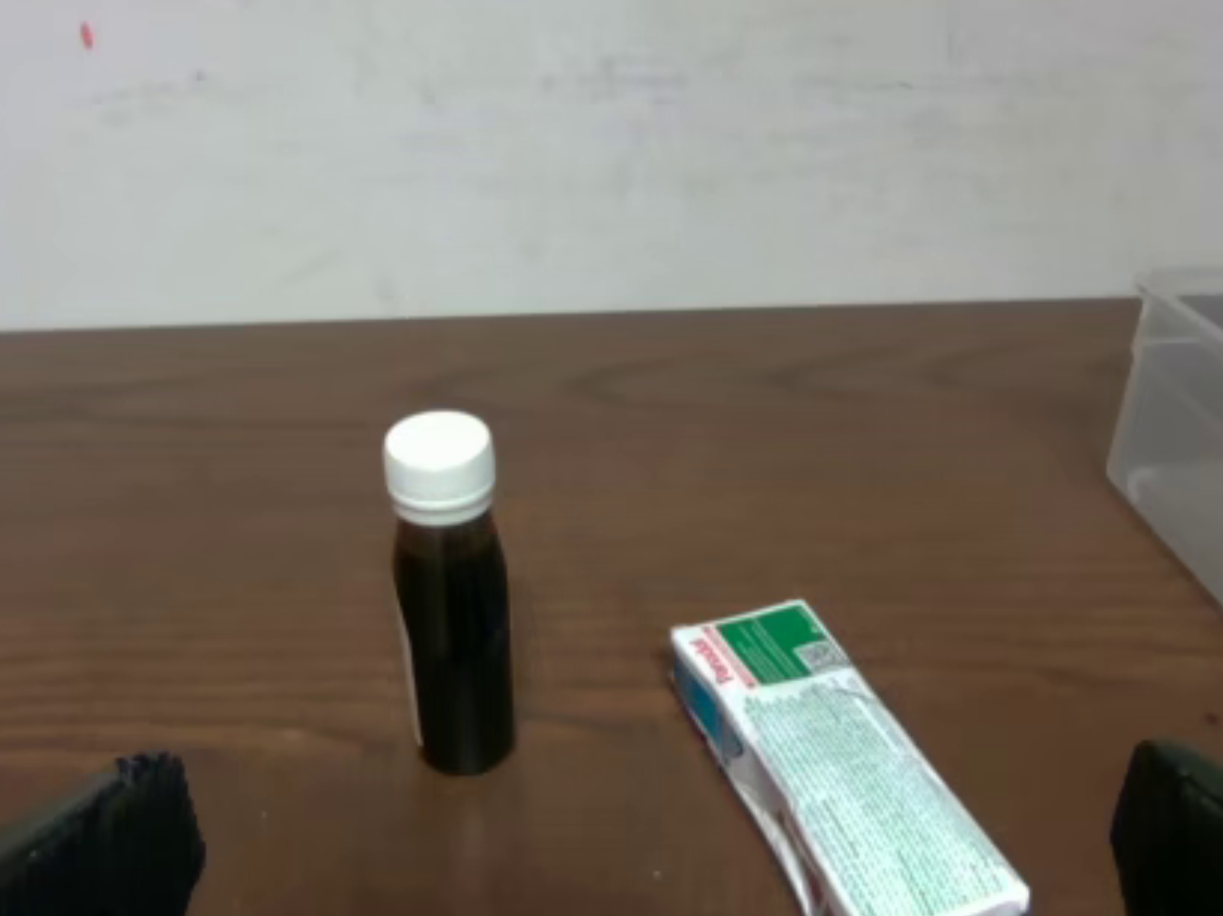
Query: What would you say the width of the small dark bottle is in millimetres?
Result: 30 mm
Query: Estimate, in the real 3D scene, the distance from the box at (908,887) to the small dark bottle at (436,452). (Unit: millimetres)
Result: 165 mm
